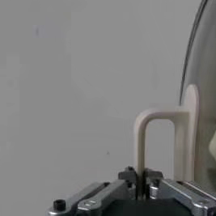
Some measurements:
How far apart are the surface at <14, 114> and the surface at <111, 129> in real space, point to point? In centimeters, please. 18.3cm
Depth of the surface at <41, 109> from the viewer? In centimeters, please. 50.7cm
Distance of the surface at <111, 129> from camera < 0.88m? yes
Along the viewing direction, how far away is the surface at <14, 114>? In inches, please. 20.1in
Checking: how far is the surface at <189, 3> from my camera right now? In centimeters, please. 47.2cm
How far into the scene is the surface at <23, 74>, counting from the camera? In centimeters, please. 50.2cm
